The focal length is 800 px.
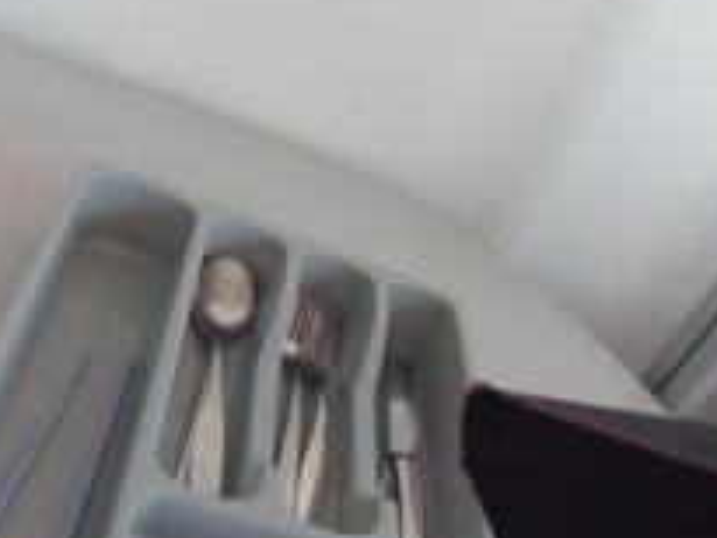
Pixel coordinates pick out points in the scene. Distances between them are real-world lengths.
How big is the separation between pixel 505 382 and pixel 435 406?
12.7 cm

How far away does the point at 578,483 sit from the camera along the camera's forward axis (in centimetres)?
7.8

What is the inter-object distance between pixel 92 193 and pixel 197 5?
0.313 m

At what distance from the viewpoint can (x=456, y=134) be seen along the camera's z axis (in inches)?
32.91

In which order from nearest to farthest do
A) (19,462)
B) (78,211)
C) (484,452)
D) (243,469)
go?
1. (484,452)
2. (19,462)
3. (243,469)
4. (78,211)

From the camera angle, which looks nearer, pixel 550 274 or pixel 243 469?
pixel 243 469

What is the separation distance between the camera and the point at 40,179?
0.565 m

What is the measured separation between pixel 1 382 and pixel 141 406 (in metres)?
0.073

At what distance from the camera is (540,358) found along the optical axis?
0.698 m

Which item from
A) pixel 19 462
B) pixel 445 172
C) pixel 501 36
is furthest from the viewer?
pixel 445 172

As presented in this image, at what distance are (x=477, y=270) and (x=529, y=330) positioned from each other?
83mm

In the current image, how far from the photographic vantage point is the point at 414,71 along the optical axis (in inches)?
31.16

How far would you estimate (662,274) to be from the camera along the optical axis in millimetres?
968

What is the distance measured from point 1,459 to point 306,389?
203 mm

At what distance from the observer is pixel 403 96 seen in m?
0.807

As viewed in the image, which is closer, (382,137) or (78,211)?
(78,211)

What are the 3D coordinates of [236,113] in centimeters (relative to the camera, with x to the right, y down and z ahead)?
(-12.5, -16.0, 80.2)

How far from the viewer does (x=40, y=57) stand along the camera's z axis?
2.360ft

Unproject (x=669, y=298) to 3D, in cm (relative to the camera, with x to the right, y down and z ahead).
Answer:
(41.1, 4.4, 99.1)

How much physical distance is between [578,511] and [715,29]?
2.784 ft

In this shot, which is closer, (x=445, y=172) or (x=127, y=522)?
(x=127, y=522)

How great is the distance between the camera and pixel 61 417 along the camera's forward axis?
1.336 ft

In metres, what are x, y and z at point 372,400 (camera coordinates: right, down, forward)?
(0.010, 0.083, 0.501)
